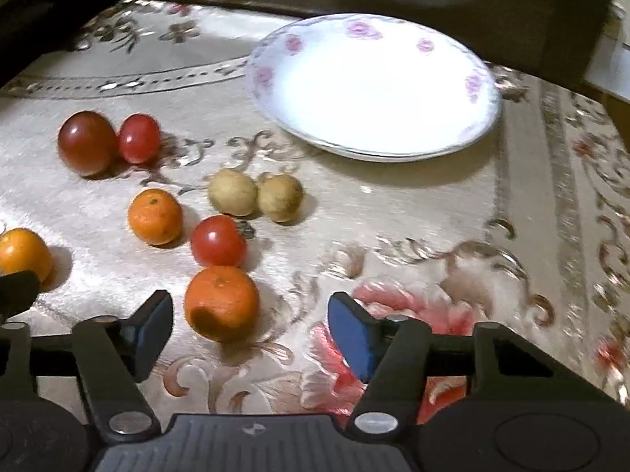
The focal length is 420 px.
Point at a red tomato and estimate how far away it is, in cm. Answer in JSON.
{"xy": [218, 240], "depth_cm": 20.3}
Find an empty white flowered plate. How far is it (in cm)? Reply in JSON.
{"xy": [474, 129], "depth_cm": 23.4}
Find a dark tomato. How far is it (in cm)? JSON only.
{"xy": [87, 143], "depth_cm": 24.5}
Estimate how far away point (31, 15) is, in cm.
36.9
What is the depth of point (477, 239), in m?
0.216
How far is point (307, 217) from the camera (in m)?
0.237
